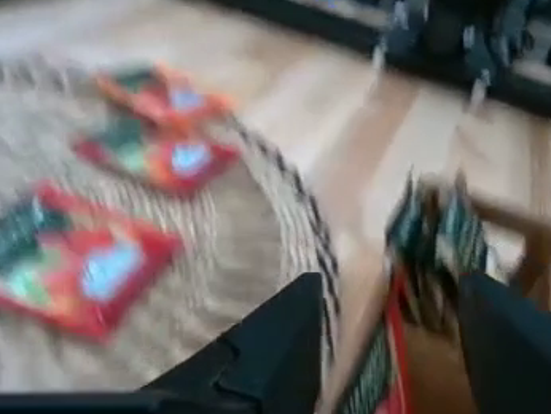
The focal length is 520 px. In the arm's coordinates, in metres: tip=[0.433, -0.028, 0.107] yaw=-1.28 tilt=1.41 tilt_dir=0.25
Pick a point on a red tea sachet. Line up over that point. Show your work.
Red tea sachet: at (62, 260)
Going straight down, the gripper lands: below the picture
Error right in the picture ≈ -0.110 m
Error up in the picture ≈ 0.089 m
Picture right, in the arm's axes = (cos(yaw), sin(yaw)) = (cos(-1.28), sin(-1.28)) = (0.287, -0.958)
Picture up, in the arm's axes = (-sin(yaw), cos(yaw)) = (0.958, 0.287)
Move = error right * picture right + error up * picture up = -0.110 * (0.287, -0.958) + 0.089 * (0.958, 0.287) = (0.054, 0.131) m
Target = tip + move = (0.433, -0.028) + (0.054, 0.131) = (0.487, 0.103) m
Length of the move = sqrt(0.054^2 + 0.131^2) = 0.142 m
Lined up to begin with (within 0.02 m)? 0.142 >= 0.02, so no
